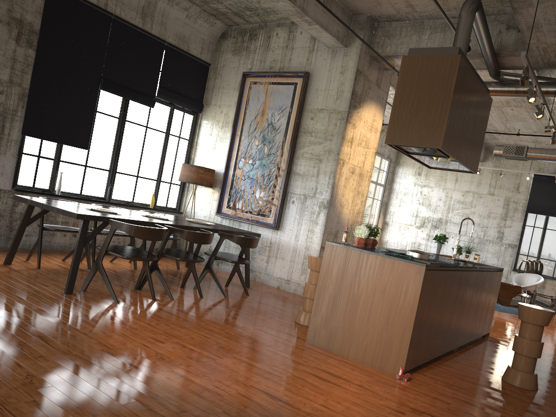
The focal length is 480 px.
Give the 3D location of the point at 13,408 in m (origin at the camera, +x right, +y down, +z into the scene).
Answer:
(-1.65, 1.15, 3.01)

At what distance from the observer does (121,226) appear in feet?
19.6

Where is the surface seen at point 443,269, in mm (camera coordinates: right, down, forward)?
(2000, 551, 5821)

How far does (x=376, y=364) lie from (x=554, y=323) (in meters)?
9.26

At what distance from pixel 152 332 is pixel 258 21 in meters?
7.43

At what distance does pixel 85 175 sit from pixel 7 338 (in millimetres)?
5402

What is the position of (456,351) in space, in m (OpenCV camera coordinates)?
(2.59, 1.85, 6.98)

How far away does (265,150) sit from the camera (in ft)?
32.0

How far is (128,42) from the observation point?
30.0ft

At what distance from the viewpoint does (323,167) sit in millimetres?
8993

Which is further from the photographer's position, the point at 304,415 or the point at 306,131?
the point at 306,131

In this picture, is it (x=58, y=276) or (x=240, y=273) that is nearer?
(x=58, y=276)

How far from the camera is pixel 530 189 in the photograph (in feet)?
56.1

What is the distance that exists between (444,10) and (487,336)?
5.69 meters

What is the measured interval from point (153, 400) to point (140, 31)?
784 cm

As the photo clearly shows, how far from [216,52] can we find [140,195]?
3.67 metres

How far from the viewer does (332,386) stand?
4.51 metres

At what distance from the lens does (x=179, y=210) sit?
1104 centimetres

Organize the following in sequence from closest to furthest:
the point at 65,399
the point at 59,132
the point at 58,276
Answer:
the point at 65,399
the point at 58,276
the point at 59,132

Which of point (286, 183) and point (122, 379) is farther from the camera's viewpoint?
point (286, 183)

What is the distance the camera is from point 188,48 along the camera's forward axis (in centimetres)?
1029

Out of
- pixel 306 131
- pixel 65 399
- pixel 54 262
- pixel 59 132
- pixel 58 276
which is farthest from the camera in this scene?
pixel 306 131

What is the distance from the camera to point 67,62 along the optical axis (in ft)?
27.1
